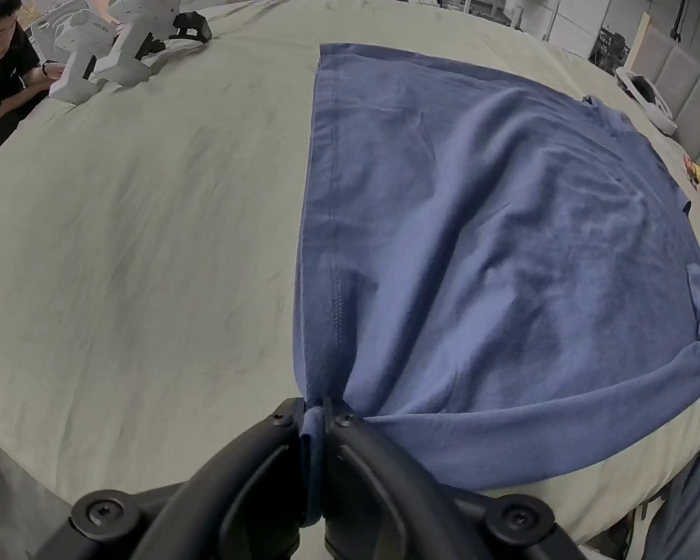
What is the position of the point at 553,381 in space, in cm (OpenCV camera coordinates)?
(12.5, 6.0, 14.0)

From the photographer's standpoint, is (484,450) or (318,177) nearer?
(484,450)

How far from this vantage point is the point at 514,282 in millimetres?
164

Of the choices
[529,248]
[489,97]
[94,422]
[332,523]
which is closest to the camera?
[332,523]

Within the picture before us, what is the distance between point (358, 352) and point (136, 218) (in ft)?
0.622

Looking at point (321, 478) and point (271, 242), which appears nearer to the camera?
point (321, 478)

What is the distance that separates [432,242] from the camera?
0.170m

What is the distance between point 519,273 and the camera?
168mm

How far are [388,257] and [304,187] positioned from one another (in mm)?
78

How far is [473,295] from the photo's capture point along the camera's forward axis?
163 mm

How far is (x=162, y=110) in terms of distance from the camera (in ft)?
0.802

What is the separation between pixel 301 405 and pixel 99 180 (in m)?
0.280

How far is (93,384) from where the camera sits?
0.121 metres

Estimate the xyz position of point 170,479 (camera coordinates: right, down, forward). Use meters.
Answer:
(-0.092, 0.108, 0.107)

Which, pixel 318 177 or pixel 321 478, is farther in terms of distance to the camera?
pixel 318 177

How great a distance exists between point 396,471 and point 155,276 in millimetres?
174

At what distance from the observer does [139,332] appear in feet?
0.459

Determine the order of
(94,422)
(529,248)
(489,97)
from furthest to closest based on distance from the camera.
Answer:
(489,97) → (529,248) → (94,422)

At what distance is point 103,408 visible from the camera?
116 mm

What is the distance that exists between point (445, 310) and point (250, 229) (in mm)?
131

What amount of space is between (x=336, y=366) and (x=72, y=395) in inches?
6.87

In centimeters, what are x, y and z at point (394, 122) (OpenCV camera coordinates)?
(4.2, -13.7, 22.5)

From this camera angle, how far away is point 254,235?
0.175 metres
